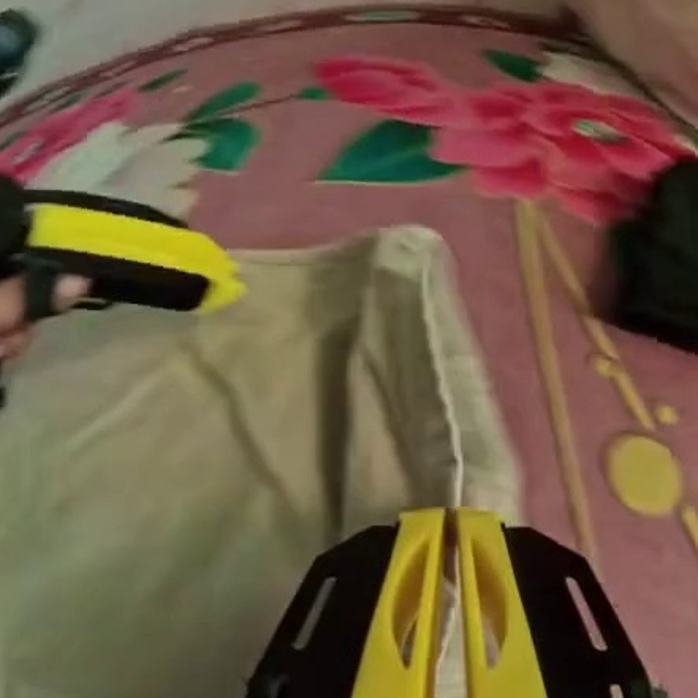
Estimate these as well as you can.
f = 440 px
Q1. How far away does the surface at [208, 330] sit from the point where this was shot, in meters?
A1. Somewhere near 0.359 m.

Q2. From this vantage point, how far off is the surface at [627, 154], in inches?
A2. 21.8 in.

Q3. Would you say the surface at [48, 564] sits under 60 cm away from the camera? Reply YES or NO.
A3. YES

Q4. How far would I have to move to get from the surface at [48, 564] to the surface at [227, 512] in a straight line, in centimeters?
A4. Roughly 13.9 cm in a straight line.

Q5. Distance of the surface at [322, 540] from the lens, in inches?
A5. It's about 9.1 in away.

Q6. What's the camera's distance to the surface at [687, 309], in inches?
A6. Roughly 11.5 in.

